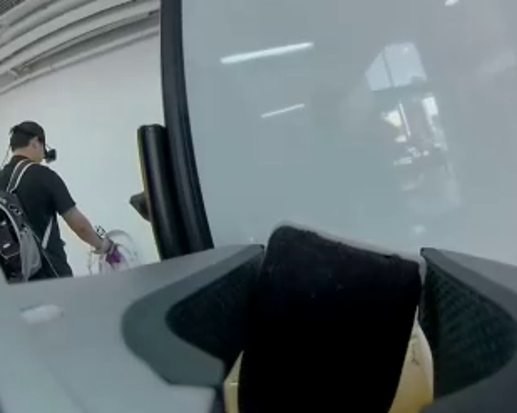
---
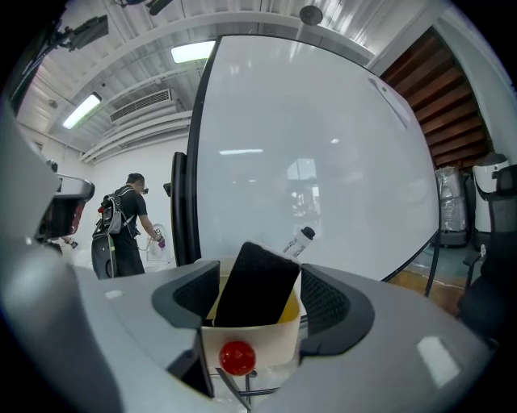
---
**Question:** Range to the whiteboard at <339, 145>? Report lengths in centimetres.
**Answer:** 21.4 cm

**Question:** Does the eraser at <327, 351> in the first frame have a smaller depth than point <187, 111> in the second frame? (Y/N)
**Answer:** Y

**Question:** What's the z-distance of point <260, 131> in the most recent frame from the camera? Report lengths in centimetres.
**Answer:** 19.5 cm

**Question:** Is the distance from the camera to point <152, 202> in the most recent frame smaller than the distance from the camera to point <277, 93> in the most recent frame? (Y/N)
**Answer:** N

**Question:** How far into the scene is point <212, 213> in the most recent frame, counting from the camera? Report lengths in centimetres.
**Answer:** 17.5 cm

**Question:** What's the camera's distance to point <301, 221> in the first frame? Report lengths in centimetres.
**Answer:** 18.8 cm

